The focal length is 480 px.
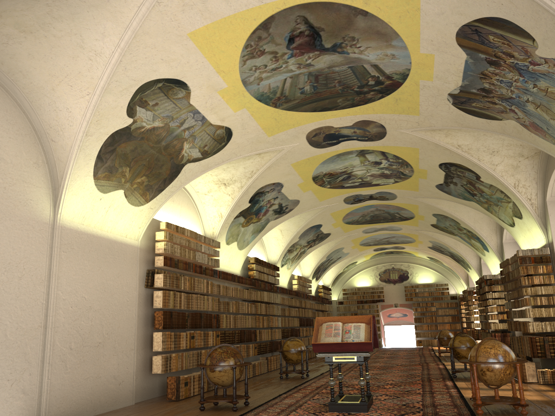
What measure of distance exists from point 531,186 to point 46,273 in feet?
44.1

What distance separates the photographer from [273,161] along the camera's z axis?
15667 millimetres

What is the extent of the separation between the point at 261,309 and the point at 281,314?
3.34 metres

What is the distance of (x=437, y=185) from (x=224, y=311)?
30.9ft

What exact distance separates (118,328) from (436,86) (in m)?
9.54

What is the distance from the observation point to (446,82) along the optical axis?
35.2 feet

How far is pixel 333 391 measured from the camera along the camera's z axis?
10.1m

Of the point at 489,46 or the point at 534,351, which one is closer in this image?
the point at 489,46

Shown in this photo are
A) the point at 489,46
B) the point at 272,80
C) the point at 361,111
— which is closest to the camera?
the point at 489,46

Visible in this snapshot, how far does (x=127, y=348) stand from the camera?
476 inches

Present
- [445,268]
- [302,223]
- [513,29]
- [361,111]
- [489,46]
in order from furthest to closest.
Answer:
[445,268]
[302,223]
[361,111]
[489,46]
[513,29]

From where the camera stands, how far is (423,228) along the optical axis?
27605 millimetres

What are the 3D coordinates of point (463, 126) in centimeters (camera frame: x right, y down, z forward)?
(489, -239, 1261)

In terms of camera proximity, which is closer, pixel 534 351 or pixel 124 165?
pixel 124 165

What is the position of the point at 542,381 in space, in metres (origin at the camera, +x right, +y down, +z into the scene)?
(7.30, 4.52, 13.24)

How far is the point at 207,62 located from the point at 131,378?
26.0 ft

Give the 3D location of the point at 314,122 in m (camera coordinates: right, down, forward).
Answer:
(1.06, -2.72, 13.71)

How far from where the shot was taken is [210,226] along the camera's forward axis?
1741 centimetres

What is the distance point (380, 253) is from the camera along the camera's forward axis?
3928 cm

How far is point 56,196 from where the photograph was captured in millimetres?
10178

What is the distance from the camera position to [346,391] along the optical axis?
12992mm

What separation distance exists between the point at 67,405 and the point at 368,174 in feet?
42.8

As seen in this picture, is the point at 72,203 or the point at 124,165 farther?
the point at 124,165
